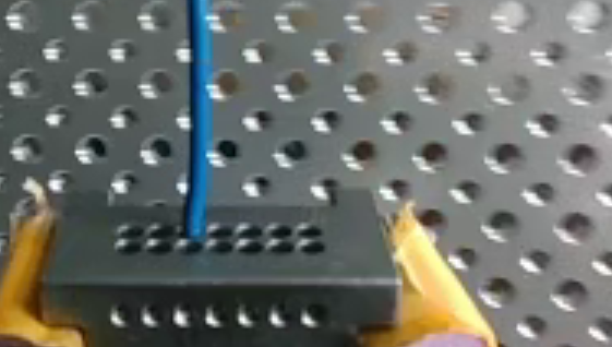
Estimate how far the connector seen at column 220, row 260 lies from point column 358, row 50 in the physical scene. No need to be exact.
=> 17 cm
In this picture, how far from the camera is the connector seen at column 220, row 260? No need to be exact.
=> 12 cm
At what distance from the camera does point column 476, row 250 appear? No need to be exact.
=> 30 cm
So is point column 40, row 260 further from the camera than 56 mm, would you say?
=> yes
